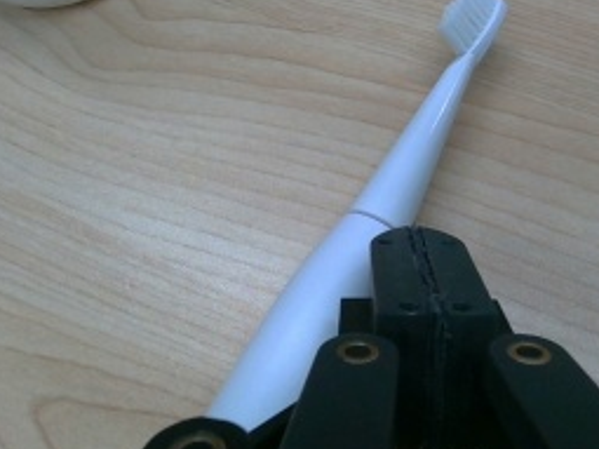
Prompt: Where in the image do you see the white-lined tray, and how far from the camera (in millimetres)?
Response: Not visible.

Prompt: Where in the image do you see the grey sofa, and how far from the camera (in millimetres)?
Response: Can't see any grey sofa.

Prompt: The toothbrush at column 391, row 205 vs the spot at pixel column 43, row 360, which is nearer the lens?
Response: toothbrush at column 391, row 205

